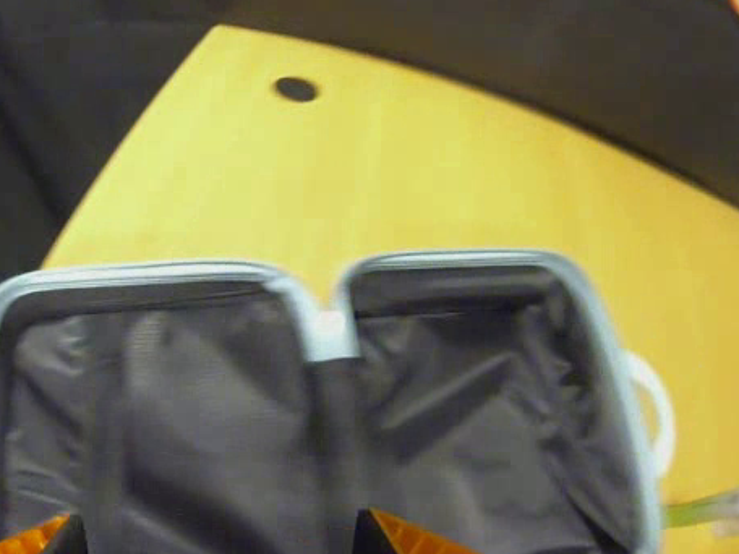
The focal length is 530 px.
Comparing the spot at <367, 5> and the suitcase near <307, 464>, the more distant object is the spot at <367, 5>.
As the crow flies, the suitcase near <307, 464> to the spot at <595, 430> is 24.7 centimetres.
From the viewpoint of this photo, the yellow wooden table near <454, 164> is 58.6 centimetres away.
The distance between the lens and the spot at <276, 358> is 32.5 centimetres.
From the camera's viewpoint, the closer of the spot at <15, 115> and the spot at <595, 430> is the spot at <595, 430>.
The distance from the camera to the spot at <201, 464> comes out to 28.1 centimetres.
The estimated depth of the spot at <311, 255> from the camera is 45.4 centimetres.
